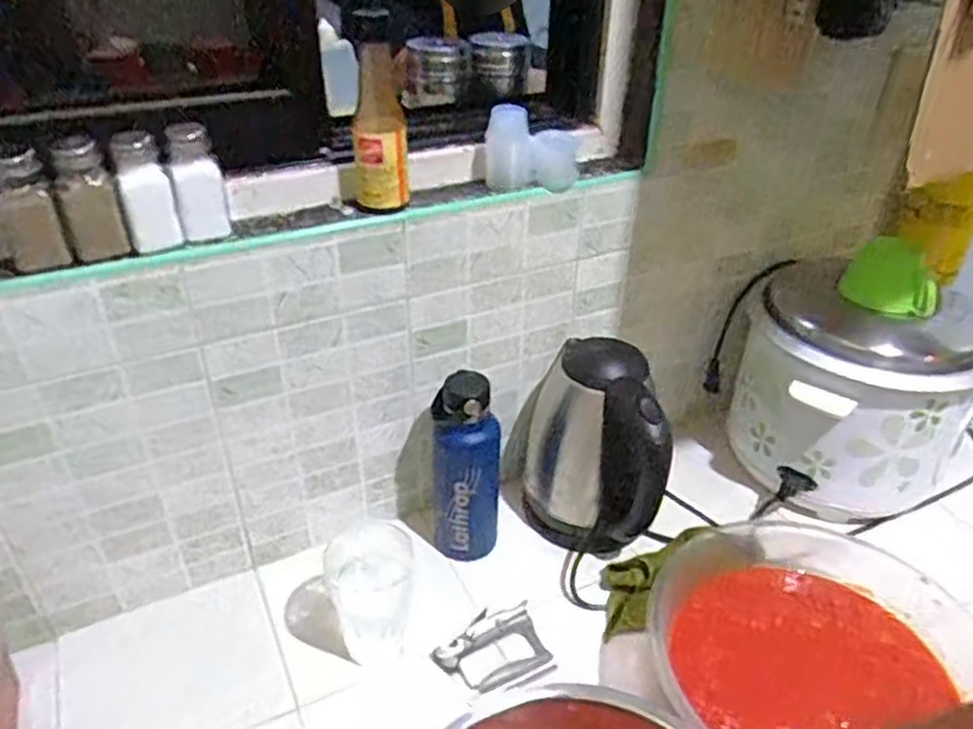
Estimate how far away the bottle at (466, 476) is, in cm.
79.1
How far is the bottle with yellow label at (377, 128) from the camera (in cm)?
65.0
